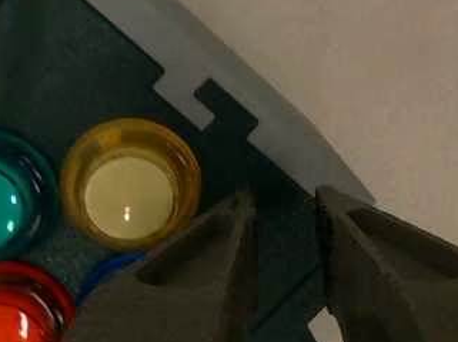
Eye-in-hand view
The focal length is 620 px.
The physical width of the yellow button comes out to 3.2 cm.
